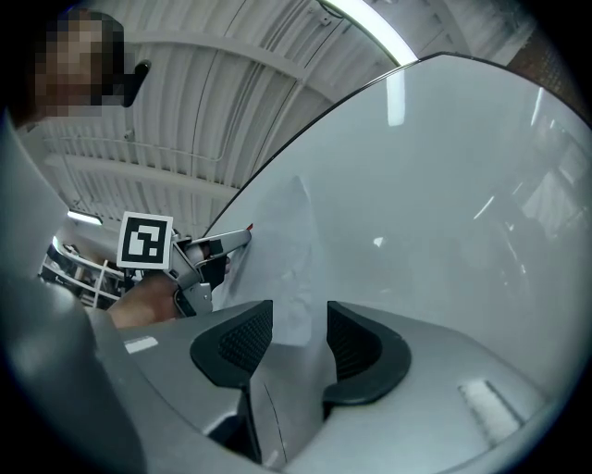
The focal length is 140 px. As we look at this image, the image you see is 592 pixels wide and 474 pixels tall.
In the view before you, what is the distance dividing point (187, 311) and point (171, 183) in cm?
212.5

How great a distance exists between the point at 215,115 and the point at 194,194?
3.901ft

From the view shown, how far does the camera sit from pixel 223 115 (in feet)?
3.367

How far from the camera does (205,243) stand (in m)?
0.210

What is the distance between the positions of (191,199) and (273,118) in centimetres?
166.6

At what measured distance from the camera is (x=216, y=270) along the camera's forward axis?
0.760ft

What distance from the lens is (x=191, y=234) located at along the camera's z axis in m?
2.541

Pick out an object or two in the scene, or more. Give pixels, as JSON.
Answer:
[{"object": "paper", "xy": [286, 268]}]

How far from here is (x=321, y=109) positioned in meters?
1.095

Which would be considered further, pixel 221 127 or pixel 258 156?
pixel 258 156

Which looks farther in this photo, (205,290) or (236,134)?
(236,134)

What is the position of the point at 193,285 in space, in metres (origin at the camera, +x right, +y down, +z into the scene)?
(-0.159, 0.081, 0.180)

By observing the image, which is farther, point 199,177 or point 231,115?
point 199,177

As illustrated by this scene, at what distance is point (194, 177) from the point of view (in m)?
1.554

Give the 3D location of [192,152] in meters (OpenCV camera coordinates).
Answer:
(-1.212, -0.947, 1.268)

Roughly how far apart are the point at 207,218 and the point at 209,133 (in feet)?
4.835

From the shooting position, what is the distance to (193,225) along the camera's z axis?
7.605 ft

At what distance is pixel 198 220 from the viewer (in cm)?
223.1
